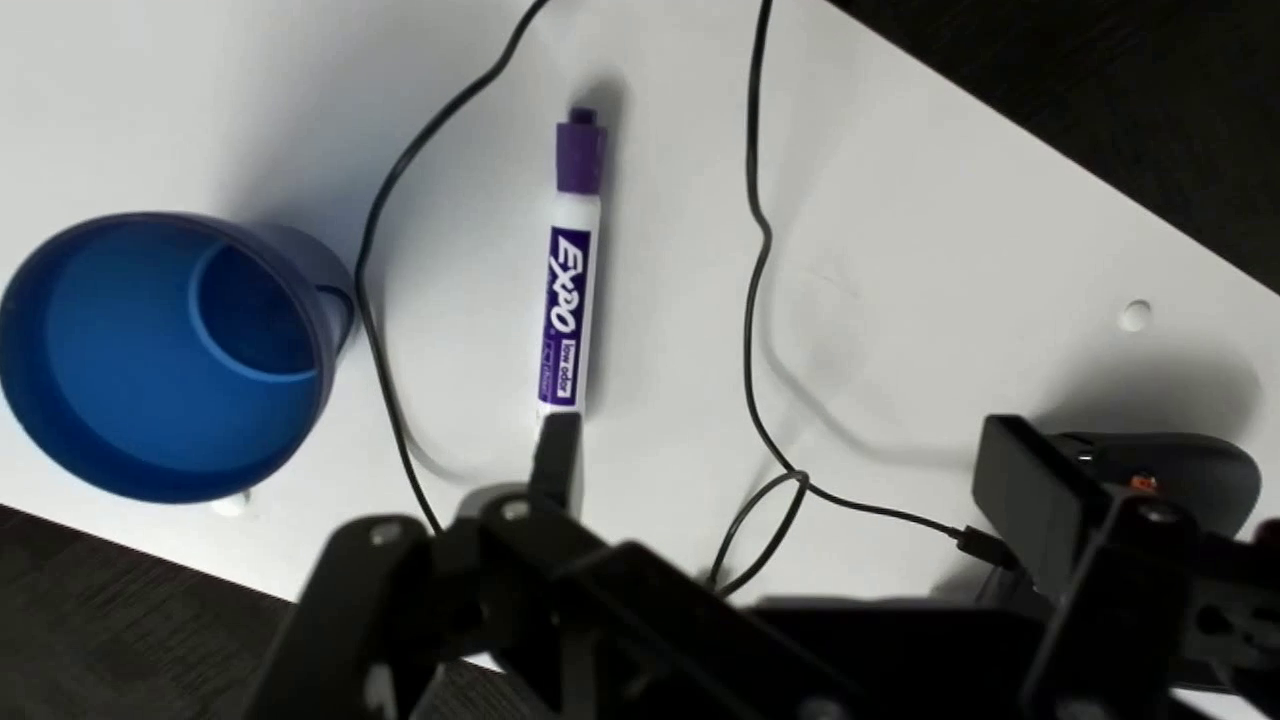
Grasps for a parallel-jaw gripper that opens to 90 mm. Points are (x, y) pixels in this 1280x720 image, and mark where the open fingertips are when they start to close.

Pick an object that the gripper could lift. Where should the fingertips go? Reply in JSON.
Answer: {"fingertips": [[518, 257], [624, 266]]}

